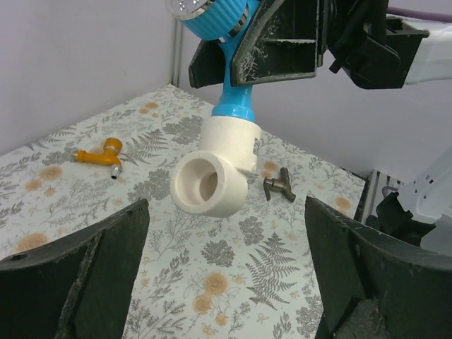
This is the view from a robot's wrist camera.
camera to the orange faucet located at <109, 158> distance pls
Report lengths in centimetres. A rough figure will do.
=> 61 centimetres
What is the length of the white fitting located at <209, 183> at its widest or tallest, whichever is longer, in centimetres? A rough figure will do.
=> 6 centimetres
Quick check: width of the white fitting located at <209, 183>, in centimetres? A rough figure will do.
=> 4 centimetres
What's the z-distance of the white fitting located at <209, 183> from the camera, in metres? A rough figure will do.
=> 0.16 metres
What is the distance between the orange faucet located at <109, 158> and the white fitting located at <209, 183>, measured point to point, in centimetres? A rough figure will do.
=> 52 centimetres
